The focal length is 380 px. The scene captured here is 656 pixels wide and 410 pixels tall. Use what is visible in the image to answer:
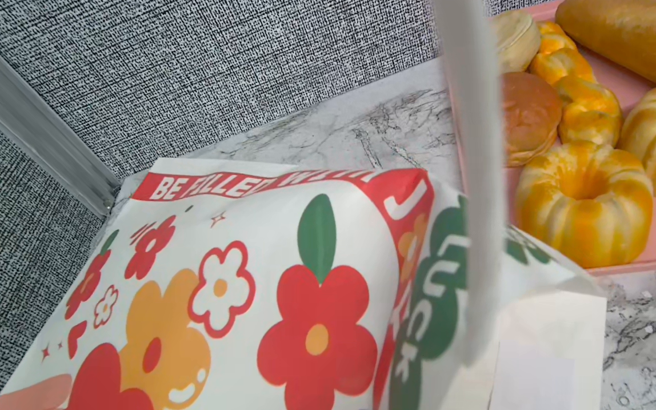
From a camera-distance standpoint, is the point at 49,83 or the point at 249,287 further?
the point at 49,83

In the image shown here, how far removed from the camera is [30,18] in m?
0.485

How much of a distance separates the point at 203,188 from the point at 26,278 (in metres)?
0.384

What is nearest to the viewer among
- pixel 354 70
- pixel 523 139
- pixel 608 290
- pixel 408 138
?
pixel 608 290

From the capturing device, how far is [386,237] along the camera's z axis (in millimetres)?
130

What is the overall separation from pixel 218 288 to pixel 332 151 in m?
0.311

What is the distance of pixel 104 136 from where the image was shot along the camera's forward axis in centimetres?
58.3

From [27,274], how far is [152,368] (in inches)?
17.03

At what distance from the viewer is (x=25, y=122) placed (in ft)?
1.745

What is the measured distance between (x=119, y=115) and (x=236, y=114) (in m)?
0.155

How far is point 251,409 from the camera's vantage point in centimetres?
12.7

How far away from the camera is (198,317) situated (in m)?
0.152

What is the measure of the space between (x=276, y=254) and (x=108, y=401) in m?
0.084

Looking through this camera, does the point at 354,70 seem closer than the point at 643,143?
No

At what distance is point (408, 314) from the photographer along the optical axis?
0.281 ft

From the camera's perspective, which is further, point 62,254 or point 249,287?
point 62,254

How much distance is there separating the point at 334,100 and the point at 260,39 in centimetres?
12.0

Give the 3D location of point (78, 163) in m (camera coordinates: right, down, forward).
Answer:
(-0.343, -0.053, 0.583)

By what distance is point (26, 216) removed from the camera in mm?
510

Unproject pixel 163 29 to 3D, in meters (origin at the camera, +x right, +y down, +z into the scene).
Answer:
(-0.197, -0.201, 0.506)

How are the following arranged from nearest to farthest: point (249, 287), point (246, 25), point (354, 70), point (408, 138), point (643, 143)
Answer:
1. point (249, 287)
2. point (643, 143)
3. point (408, 138)
4. point (246, 25)
5. point (354, 70)

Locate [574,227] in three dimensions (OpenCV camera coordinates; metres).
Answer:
(0.162, 0.014, 0.232)

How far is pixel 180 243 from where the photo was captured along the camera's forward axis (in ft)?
0.593
